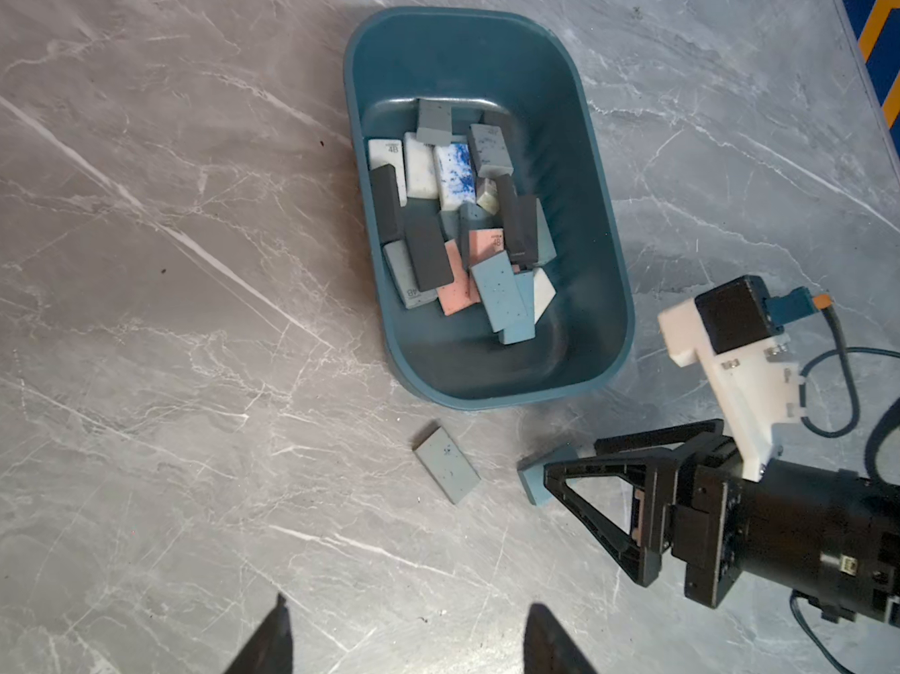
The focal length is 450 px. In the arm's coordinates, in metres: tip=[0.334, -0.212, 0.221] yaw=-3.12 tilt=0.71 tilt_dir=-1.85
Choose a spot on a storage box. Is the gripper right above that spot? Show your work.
Storage box: at (479, 57)
Spot straight below the gripper: (335, 526)
Offset right in the image ≈ 0.092 m
Offset up in the image ≈ 0.306 m
Image right, in the arm's axes = (cos(yaw), sin(yaw)) = (cos(-3.12), sin(-3.12)) = (-1.000, -0.022)
Image up, in the arm's axes = (-sin(yaw), cos(yaw)) = (0.022, -1.000)
Move = offset right · image right + offset up · image up = 0.092 · (-1.000, -0.022) + 0.306 · (0.022, -1.000) = (-0.085, -0.308) m
New position = tip + move = (0.334, -0.212) + (-0.085, -0.308) = (0.249, -0.520) m
Length of the move = √((-0.085)² + (-0.308)²) = 0.320 m
Lined up (within 0.02 m)? 0.320 ≥ 0.02, so no
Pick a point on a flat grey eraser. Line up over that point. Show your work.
Flat grey eraser: at (447, 464)
Spot straight below the gripper: (335, 526)
Offset right in the image ≈ 0.073 m
Offset up in the image ≈ 0.036 m
Image right, in the arm's axes = (cos(yaw), sin(yaw)) = (cos(-3.12), sin(-3.12)) = (-1.000, -0.022)
Image up, in the arm's axes = (-sin(yaw), cos(yaw)) = (0.022, -1.000)
Move = offset right · image right + offset up · image up = 0.073 · (-1.000, -0.022) + 0.036 · (0.022, -1.000) = (-0.072, -0.038) m
New position = tip + move = (0.334, -0.212) + (-0.072, -0.038) = (0.262, -0.250) m
Length of the move = √((-0.072)² + (-0.038)²) = 0.081 m
Lined up before moving (within 0.02 m)? 0.081 ≥ 0.02, so no
